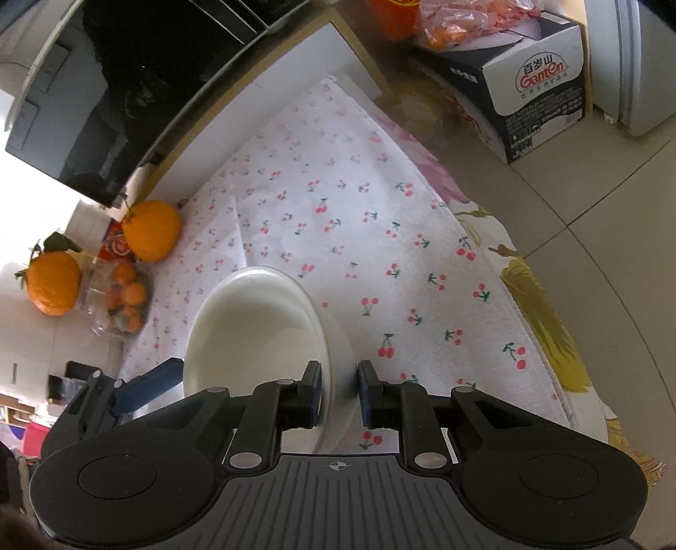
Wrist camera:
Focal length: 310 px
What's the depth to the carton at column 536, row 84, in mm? 375
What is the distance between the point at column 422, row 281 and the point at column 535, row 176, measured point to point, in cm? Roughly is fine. 48
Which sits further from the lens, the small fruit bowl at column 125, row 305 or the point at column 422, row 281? small fruit bowl at column 125, row 305
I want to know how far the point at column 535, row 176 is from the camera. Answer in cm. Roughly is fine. 50
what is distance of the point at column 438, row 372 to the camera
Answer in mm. 195
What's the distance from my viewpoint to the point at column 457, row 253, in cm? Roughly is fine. 21
